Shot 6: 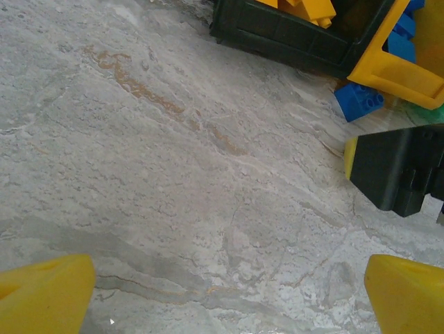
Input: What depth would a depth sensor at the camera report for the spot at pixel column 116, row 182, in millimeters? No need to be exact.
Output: 161
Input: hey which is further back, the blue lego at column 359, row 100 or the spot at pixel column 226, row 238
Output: blue lego at column 359, row 100
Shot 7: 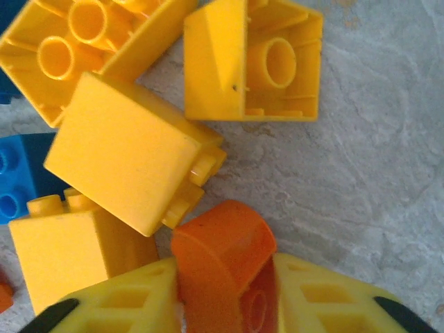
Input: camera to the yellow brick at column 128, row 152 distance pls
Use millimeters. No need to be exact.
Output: 73
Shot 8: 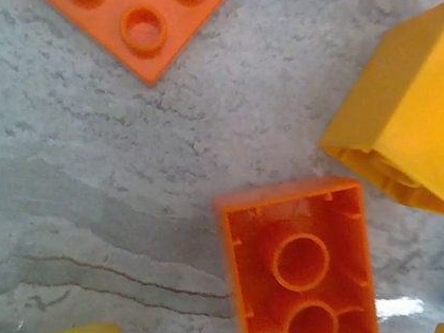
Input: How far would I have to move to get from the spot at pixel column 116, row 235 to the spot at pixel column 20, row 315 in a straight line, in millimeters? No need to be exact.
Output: 29
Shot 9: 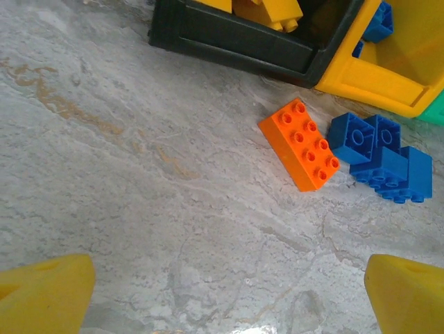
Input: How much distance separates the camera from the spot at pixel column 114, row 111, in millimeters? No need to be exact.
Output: 165
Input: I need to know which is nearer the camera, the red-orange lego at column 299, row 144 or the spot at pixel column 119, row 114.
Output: spot at pixel column 119, row 114
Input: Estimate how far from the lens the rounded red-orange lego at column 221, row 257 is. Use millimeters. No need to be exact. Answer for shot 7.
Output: 75
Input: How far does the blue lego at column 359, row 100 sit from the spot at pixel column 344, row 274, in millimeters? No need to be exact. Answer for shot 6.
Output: 147
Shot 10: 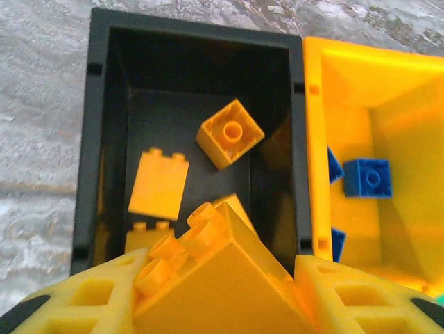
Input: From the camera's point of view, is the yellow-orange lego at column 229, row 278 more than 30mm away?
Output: yes
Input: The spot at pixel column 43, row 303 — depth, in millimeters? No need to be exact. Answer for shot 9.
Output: 70
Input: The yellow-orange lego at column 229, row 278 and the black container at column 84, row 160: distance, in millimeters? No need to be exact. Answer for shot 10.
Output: 101
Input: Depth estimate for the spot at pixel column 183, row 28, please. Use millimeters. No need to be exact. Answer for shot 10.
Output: 150
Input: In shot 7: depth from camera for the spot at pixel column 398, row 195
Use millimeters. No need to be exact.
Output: 91
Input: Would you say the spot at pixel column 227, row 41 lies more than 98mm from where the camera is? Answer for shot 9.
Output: yes
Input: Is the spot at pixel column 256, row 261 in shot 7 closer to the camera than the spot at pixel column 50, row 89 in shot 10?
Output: yes
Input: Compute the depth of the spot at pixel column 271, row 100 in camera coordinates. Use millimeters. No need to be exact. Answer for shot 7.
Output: 83
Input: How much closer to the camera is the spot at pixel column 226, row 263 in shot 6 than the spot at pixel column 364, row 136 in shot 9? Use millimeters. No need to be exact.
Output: 52
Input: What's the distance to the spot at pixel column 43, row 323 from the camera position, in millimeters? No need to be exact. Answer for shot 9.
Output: 70
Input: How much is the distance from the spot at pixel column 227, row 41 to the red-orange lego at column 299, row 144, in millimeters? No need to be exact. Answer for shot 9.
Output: 83
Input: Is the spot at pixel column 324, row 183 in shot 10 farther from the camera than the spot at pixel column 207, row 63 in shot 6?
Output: no
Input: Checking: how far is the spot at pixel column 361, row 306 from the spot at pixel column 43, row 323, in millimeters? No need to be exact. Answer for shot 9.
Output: 229
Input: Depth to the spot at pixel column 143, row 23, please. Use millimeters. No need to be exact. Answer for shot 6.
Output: 188
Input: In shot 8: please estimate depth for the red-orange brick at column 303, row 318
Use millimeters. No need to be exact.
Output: 99
